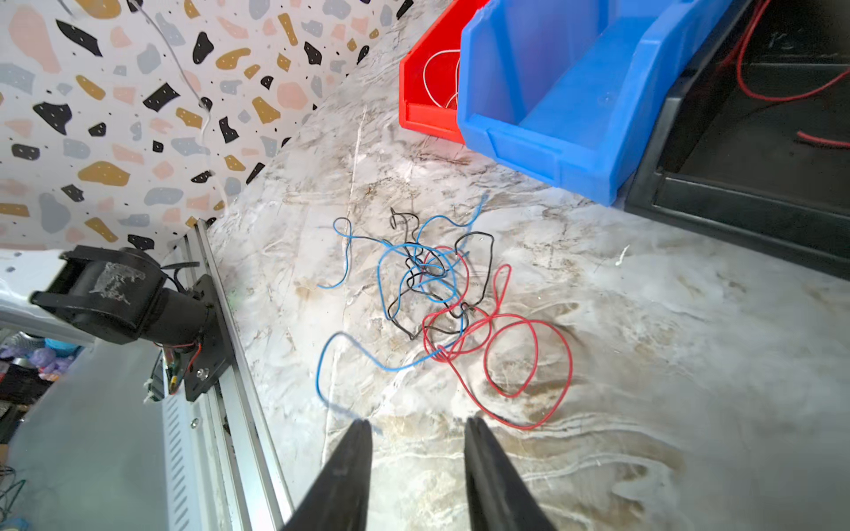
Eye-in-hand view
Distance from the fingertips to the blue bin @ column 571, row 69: 38cm.
